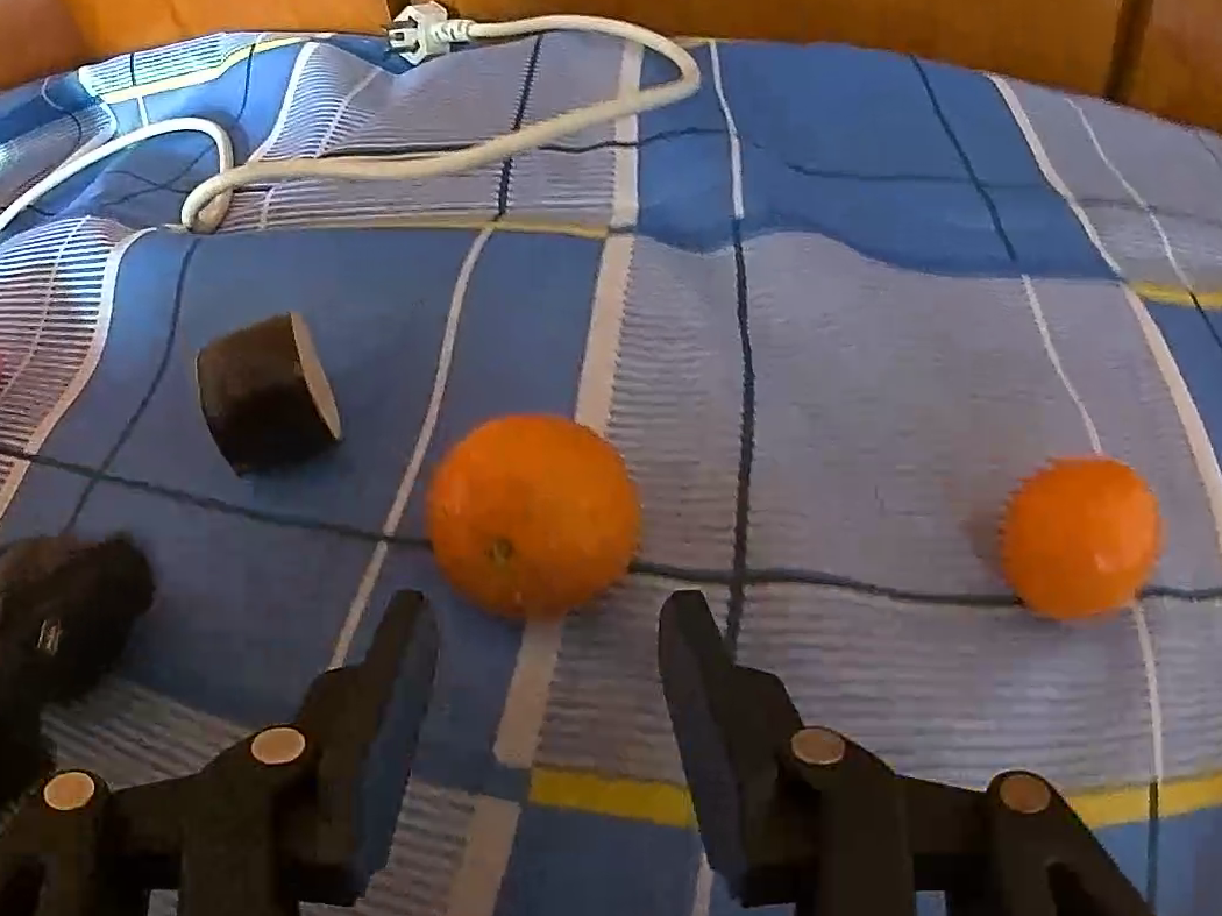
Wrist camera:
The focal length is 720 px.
- the small orange located at 532,506 broader than 0.05 m
Reply YES or NO.
- NO.
- Which of the small orange located at 532,506 and the blue checked cloth is at the front, depth-wise?
- The small orange.
